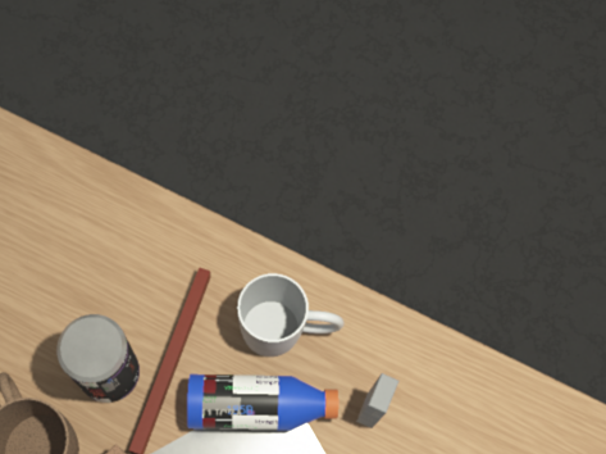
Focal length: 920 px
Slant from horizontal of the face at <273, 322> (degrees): 0
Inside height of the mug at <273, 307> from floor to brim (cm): 8.5
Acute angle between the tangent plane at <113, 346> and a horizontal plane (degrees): 0
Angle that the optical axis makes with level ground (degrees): 69
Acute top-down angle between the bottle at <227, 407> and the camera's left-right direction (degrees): 0
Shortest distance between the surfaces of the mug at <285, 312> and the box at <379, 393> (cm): 6.5
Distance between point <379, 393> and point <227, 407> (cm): 15.4
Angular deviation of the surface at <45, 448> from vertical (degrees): 90
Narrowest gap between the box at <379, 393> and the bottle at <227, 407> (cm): 2.2
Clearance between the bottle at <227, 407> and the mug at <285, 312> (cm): 2.4
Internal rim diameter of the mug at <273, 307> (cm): 6.6
